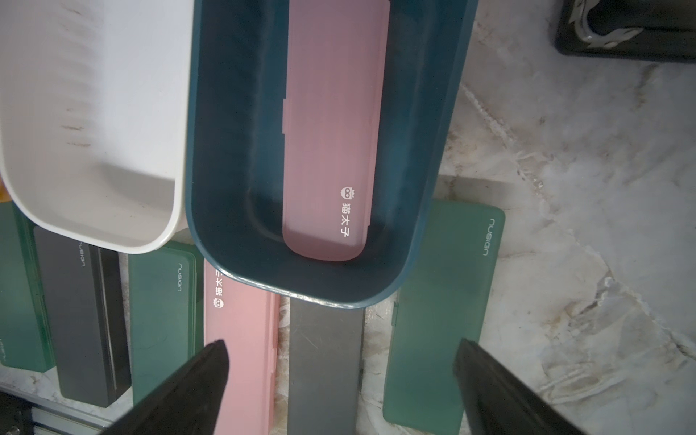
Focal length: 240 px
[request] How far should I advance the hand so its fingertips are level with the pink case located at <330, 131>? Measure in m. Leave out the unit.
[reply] 0.134
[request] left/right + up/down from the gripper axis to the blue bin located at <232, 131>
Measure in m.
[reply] 0.090 left; 0.057 up
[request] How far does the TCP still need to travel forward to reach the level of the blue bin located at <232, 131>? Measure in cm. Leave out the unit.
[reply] 14.1
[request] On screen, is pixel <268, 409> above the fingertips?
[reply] no
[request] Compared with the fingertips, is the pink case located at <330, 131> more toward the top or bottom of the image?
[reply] top
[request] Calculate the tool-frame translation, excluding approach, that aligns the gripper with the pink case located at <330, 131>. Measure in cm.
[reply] 1.1 left; 5.8 up
